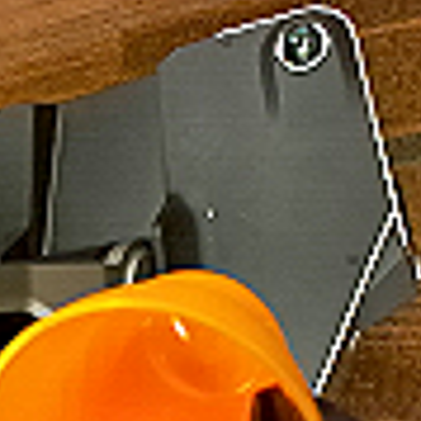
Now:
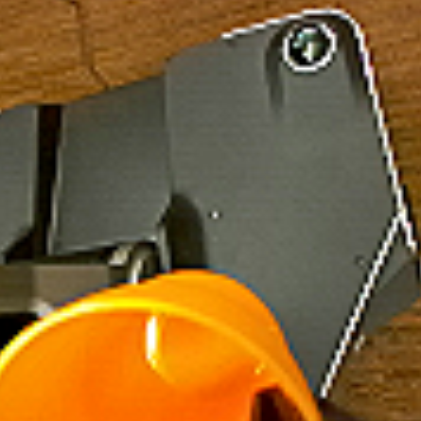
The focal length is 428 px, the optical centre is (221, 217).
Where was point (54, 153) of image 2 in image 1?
[49, 154]
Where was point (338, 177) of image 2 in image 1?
[332, 177]
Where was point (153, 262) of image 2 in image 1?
[149, 262]
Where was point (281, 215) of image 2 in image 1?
[276, 215]
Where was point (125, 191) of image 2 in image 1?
[121, 191]
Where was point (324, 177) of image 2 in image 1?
[318, 177]
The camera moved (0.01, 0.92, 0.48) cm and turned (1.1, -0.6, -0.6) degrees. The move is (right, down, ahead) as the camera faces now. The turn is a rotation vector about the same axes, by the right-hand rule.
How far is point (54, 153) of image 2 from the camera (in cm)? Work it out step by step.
In image 1: (49, 154)
Lens distortion: small
With the camera's turn undone = (49, 154) rotated by (-1.1, 0.6, 0.6) degrees = (55, 161)
Disparity in y = 161 - 153 = 8 px, too small to triangulate
Depth by eye ~ 58.8 cm
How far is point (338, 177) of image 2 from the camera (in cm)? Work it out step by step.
In image 1: (332, 177)
Lens distortion: small
With the camera's turn undone = (332, 177) rotated by (-1.1, 0.6, 0.6) degrees = (337, 186)
Disparity in y = 186 - 177 = 9 px, too small to triangulate
Depth by eye ~ 42.2 cm
